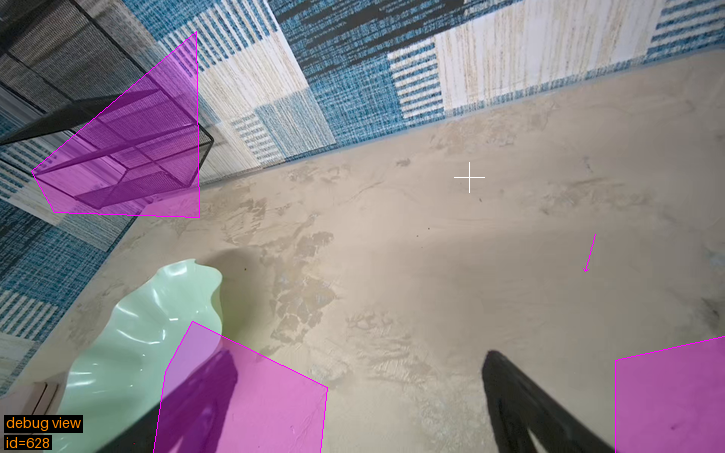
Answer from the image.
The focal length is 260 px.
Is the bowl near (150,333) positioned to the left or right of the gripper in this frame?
To center on the bowl near (150,333), the arm must translate left.
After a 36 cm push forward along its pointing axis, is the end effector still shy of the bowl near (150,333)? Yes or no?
no
